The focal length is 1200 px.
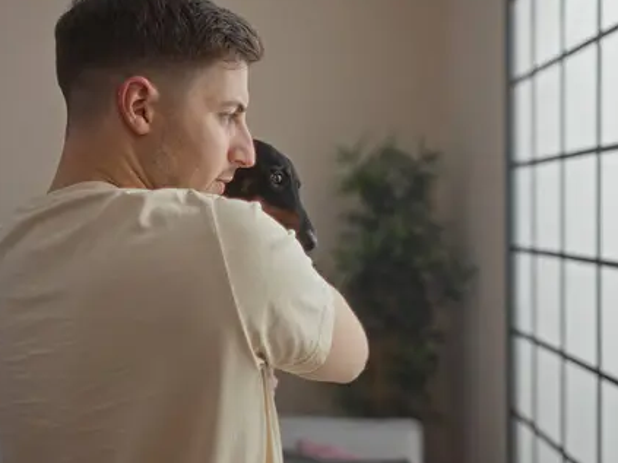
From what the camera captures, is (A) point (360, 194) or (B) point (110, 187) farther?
(A) point (360, 194)

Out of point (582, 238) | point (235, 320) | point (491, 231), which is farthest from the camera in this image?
point (491, 231)

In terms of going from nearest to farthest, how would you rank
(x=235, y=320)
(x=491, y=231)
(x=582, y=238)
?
1. (x=235, y=320)
2. (x=582, y=238)
3. (x=491, y=231)

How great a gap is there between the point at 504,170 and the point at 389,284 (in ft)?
1.90

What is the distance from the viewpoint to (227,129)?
3.06 ft

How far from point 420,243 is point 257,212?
3256 mm

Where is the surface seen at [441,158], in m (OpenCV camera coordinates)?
(0.50, -0.27, 4.49)

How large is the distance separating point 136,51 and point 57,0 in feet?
12.0

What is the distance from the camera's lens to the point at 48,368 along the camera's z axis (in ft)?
2.95

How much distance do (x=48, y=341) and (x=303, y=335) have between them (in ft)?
0.63

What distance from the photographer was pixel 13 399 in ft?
3.06

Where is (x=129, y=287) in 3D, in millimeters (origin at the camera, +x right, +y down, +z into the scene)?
(-128, 40, 850)

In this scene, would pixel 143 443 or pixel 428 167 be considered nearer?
pixel 143 443

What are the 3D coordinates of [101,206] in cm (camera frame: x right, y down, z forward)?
(-15, -2, 88)

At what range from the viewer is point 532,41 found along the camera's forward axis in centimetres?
353

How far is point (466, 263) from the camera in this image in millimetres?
4259

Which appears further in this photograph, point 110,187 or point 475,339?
point 475,339

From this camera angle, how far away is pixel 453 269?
4.10 meters

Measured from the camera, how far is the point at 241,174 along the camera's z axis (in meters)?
1.06

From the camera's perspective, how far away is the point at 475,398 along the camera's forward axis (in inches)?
167

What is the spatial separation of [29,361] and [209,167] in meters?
0.20

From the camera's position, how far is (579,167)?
10.0 ft

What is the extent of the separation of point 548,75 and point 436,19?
122 cm
